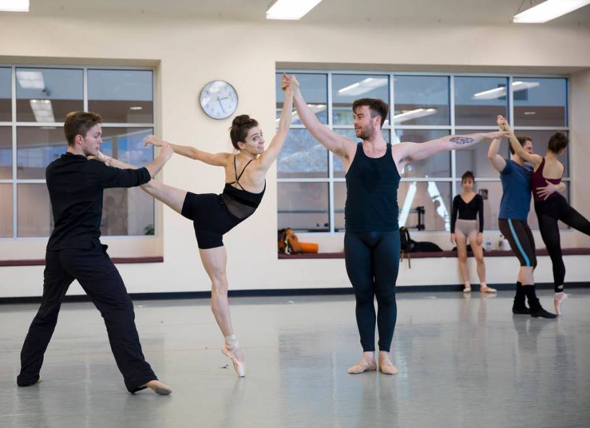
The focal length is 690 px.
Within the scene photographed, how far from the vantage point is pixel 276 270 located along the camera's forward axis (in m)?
9.41

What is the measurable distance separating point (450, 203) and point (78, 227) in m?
7.74

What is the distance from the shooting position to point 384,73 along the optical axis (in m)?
10.4

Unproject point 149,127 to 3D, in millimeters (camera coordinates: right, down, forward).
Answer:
(-2050, -1219, 9703)

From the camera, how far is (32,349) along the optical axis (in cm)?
393

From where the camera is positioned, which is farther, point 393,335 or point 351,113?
point 351,113

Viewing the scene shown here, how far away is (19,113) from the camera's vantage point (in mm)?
9438

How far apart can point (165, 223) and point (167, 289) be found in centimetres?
87

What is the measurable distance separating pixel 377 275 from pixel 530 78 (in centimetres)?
780

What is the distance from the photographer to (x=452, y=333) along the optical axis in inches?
224

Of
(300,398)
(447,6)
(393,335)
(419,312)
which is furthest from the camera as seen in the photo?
(447,6)

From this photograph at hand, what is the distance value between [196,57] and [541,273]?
227 inches

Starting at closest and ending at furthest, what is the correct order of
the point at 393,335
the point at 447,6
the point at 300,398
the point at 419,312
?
the point at 300,398 → the point at 393,335 → the point at 419,312 → the point at 447,6

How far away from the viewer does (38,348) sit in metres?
3.93

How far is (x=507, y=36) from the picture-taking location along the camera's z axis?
10023 mm

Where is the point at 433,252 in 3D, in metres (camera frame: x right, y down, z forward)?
(2.00, 0.55, 9.96)

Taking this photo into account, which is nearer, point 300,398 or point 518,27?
point 300,398

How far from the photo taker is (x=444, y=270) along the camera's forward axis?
9.80 m

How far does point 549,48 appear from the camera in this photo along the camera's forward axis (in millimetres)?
10133

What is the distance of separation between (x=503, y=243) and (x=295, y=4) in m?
4.79

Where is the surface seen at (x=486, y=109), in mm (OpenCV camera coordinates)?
(2987, -1626, 10750)

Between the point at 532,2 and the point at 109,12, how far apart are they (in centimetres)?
548
